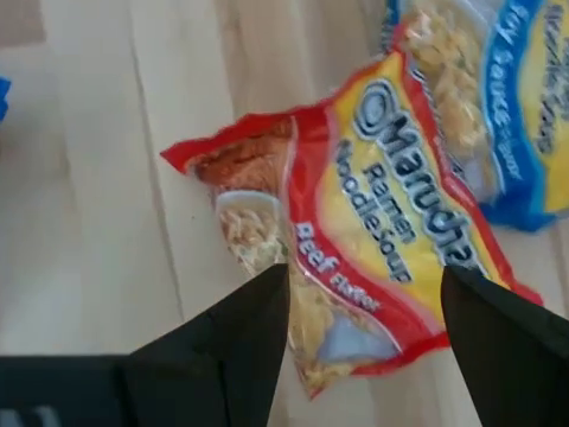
Operator: If the blue packet seen at (529, 108) and the red beef packet seen at (351, 254) traded places in a tray, with the red beef packet seen at (351, 254) moving to where the blue packet seen at (529, 108) is, which way in the image would the red beef packet seen at (351, 254) move, left or right?
Robot: Right
Operator: After a left-right flip of the image, is the blue packet seen at (529, 108) to the left or right of the red beef packet seen at (351, 254)?
Robot: Left
Operator: Treating the image as a 2D array with row 0 at the bottom, is the blue packet seen at (529, 108) in a lower-numbered row than the red beef packet seen at (351, 254)?
Robot: No
